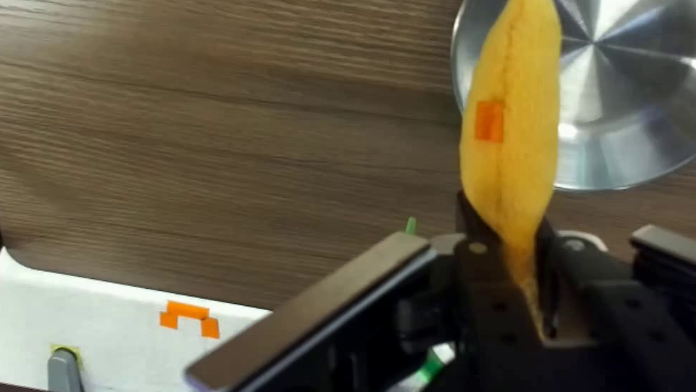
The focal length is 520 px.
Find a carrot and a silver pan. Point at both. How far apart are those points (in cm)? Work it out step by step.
Carrot: pixel (513, 114), depth: about 13.8 cm
Silver pan: pixel (646, 135), depth: about 26.8 cm
Offset in the image plane: about 9.3 cm
Depth offset = 26.8 - 13.8 = 13.0 cm
Total distance = sqrt(offset in the image plane^2 + depth offset^2) = sqrt(9.3^2 + 13.0^2) = 16.0 cm
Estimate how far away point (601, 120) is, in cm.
26.8
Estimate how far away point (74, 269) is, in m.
0.356
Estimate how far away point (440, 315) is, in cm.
11.6
